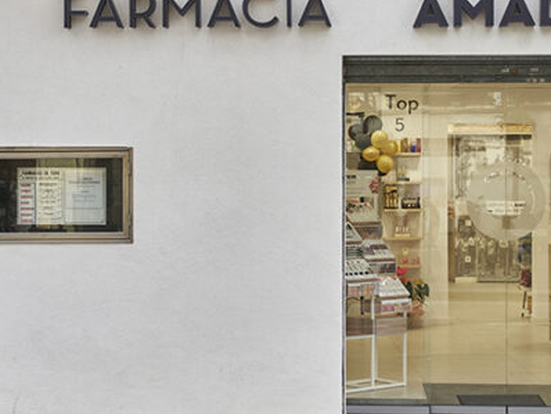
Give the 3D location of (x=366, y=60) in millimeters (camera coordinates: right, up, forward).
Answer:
(703, 1137, 7995)

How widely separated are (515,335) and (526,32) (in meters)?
2.59

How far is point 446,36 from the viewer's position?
307 inches

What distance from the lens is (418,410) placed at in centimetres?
850

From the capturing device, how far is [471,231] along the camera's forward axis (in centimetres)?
865

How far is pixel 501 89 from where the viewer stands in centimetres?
829

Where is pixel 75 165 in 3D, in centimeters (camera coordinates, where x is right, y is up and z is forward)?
(-157, 33, 822)

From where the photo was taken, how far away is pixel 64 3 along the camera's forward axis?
8.02 m

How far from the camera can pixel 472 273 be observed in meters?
8.65

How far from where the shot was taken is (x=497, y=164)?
339 inches

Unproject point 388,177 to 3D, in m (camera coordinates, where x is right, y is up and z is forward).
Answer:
(0.95, 0.24, 8.68)

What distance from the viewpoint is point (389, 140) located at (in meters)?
8.58

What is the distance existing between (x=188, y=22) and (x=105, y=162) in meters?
1.28

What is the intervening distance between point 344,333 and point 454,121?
1990mm

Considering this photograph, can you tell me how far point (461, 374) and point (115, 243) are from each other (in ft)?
9.95

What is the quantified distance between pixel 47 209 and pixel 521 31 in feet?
12.9

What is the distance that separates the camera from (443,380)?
864 centimetres
